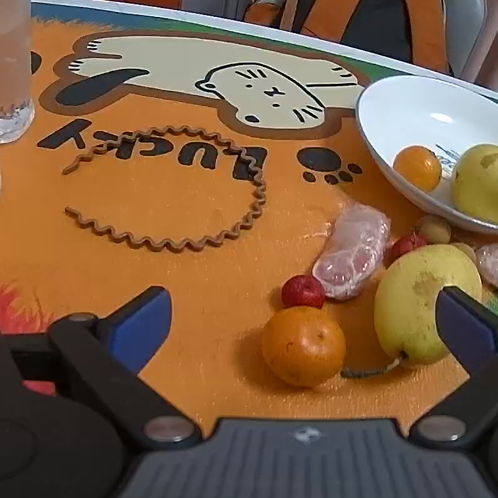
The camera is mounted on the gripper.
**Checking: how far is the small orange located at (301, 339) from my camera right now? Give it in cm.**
21.9 centimetres.

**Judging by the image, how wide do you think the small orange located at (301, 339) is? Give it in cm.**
4.2 centimetres.

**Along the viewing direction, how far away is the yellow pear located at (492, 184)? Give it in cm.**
31.6 centimetres.

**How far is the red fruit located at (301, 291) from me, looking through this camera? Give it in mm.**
259 millimetres.

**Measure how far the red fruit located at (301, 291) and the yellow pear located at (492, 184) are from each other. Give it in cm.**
16.0 centimetres.

